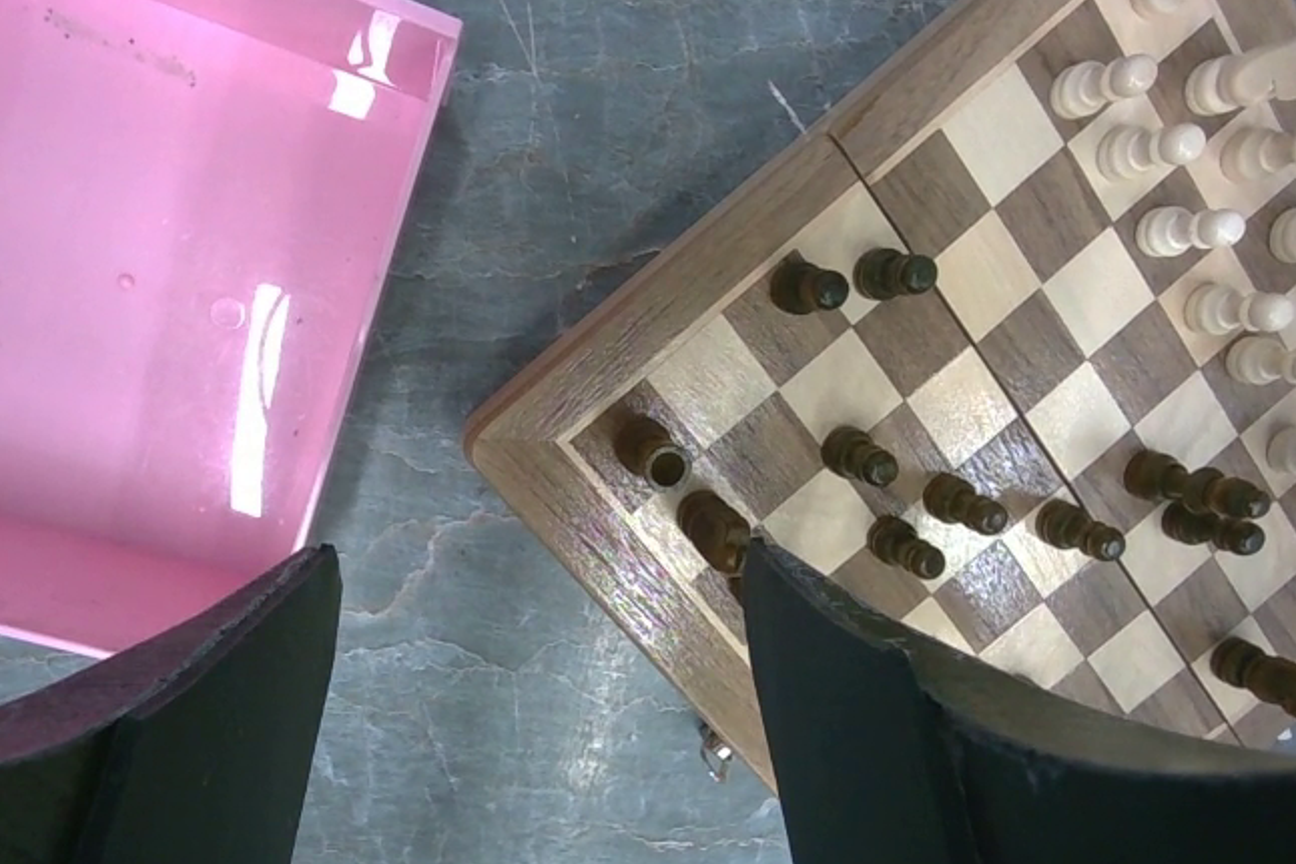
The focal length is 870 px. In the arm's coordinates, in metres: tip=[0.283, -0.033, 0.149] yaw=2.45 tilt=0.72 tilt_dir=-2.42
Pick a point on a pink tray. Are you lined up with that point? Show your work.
Pink tray: at (51, 177)
Where the gripper would land if lowered straight down: (492, 454)
Offset right in the picture ≈ -0.124 m
Offset up in the picture ≈ 0.081 m
Picture right, in the arm's axes = (cos(yaw), sin(yaw)) = (cos(2.45), sin(2.45)) = (-0.770, 0.638)
Picture up, in the arm's axes = (-sin(yaw), cos(yaw)) = (-0.638, -0.770)
Move = offset right × picture right + offset up × picture up = -0.124 × (-0.770, 0.638) + 0.081 × (-0.638, -0.770) = (0.044, -0.141) m
New position = tip + move = (0.283, -0.033) + (0.044, -0.141) = (0.327, -0.174) m
Distance to move = √(0.044² + (-0.141)²) = 0.148 m
Lined up (within 0.02 m)? 0.148 ≥ 0.02, so no
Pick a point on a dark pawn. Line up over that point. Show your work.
Dark pawn: at (901, 548)
Where the gripper would land if lowered straight down: (492, 454)
Offset right in the picture ≈ 0.125 m
Offset up in the picture ≈ -0.030 m
Picture right, in the arm's axes = (cos(yaw), sin(yaw)) = (cos(2.45), sin(2.45)) = (-0.770, 0.638)
Picture up, in the arm's axes = (-sin(yaw), cos(yaw)) = (-0.638, -0.770)
Move = offset right × picture right + offset up × picture up = 0.125 × (-0.770, 0.638) + (-0.030) × (-0.638, -0.770) = (-0.077, 0.103) m
New position = tip + move = (0.283, -0.033) + (-0.077, 0.103) = (0.206, 0.070) m
Distance to move = √((-0.077)² + 0.103²) = 0.129 m
Lined up before the move (within 0.02 m)? 0.129 ≥ 0.02, so no
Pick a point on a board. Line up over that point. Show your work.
Board: at (1030, 373)
Where the gripper would land if lowered straight down: (492, 454)
Offset right in the picture ≈ 0.174 m
Offset up in the picture ≈ 0.022 m
Picture right, in the arm's axes = (cos(yaw), sin(yaw)) = (cos(2.45), sin(2.45)) = (-0.770, 0.638)
Picture up, in the arm's axes = (-sin(yaw), cos(yaw)) = (-0.638, -0.770)
Move = offset right × picture right + offset up × picture up = 0.174 × (-0.770, 0.638) + 0.022 × (-0.638, -0.770) = (-0.148, 0.094) m
New position = tip + move = (0.283, -0.033) + (-0.148, 0.094) = (0.135, 0.061) m
Distance to move = √((-0.148)² + 0.094²) = 0.175 m
Lined up before the move (within 0.02 m)? 0.175 ≥ 0.02, so no
